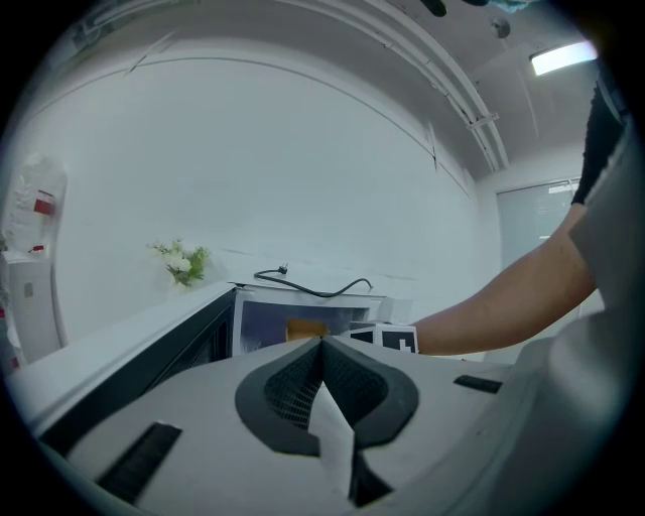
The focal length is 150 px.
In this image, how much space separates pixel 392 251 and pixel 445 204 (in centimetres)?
89.7

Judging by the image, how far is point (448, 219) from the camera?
1.123 metres

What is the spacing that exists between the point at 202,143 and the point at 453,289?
199.3 centimetres

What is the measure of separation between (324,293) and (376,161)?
2.831ft

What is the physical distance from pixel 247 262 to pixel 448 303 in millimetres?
1578

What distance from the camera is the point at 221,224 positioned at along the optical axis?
492 mm

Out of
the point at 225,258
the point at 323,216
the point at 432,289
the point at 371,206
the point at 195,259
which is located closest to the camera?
the point at 195,259

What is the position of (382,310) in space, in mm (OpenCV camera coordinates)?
(152, 138, 366)

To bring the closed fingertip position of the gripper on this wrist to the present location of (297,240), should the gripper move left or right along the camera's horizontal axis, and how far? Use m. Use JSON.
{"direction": "left", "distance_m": 0.112}

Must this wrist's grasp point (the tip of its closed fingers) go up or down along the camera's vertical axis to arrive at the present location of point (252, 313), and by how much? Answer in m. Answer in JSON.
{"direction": "down", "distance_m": 0.147}

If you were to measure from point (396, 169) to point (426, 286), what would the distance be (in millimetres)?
827

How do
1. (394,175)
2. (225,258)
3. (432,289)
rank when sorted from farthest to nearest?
(432,289) → (394,175) → (225,258)

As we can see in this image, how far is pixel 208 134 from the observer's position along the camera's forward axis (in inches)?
17.57

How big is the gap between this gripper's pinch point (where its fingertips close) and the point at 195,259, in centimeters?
48.9

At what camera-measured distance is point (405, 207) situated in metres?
0.868

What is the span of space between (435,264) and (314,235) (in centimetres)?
97.3

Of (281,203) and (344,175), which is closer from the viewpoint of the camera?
(281,203)

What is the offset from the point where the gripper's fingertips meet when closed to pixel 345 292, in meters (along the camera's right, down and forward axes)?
(0.039, 0.024, 0.216)

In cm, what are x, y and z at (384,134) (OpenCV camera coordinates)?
(41.6, -84.4, 83.1)

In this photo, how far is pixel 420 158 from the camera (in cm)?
98.7

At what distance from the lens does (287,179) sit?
23.16 inches

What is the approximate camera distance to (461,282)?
4.021 feet

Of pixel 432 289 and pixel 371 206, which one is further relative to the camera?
pixel 432 289

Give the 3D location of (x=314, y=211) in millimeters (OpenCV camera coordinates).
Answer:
(-37, -200, 635)

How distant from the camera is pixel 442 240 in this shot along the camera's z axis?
1058 millimetres

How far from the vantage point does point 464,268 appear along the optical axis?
4.130ft

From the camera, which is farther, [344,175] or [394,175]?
[394,175]
